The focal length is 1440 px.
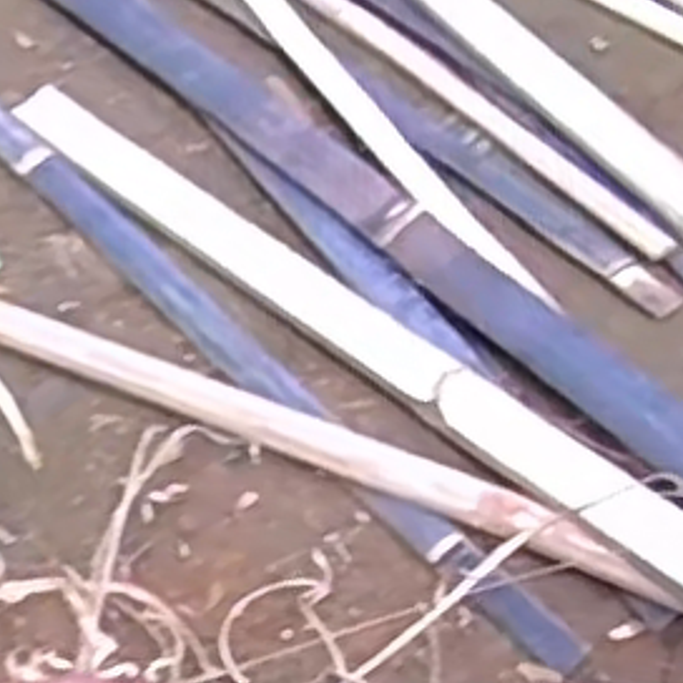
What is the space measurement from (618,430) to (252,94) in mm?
379

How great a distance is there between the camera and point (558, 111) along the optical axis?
1.07m

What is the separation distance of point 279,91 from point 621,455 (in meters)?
0.40

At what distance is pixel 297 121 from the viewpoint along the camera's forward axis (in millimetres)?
1053

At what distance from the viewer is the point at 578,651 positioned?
33.62 inches

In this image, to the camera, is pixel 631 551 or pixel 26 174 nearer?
pixel 631 551

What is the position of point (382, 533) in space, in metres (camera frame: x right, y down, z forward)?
(0.026, 0.120, 0.903)

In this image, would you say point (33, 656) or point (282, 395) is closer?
point (33, 656)

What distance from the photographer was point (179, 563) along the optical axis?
890 millimetres

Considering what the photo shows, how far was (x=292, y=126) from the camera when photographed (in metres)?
1.05

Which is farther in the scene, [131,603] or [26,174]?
[26,174]

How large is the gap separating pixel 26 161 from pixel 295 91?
0.681ft

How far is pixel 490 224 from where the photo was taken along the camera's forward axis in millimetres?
1022

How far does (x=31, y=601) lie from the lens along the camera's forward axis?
88.4cm

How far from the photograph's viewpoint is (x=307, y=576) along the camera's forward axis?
87.2 cm

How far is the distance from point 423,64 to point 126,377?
1.153ft

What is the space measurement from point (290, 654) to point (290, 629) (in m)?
0.01

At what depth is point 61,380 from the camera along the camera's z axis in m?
0.97

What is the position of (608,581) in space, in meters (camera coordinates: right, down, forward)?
(0.161, 0.144, 0.866)

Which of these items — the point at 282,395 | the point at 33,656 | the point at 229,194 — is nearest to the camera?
the point at 33,656

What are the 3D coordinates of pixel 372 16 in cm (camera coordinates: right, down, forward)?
(2.5, -26.0, 115.1)

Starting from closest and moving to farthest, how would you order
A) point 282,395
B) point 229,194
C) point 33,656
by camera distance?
point 33,656 < point 282,395 < point 229,194

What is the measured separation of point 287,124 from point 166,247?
129 mm
